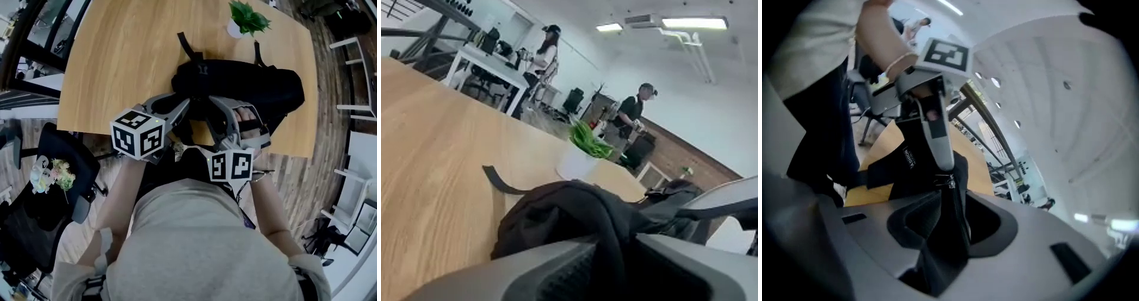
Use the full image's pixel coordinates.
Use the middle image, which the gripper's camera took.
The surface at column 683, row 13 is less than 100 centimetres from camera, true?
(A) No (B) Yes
A
